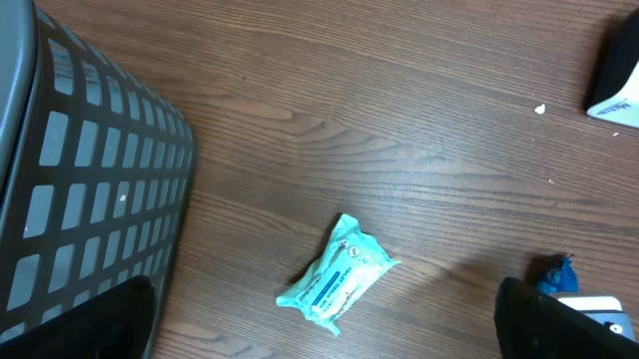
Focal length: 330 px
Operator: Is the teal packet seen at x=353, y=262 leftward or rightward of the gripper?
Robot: right
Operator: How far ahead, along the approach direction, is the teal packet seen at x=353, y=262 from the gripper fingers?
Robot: 209 millimeters
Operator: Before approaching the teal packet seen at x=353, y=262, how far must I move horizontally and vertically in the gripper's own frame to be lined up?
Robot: 36 millimeters to the right / 166 millimeters down
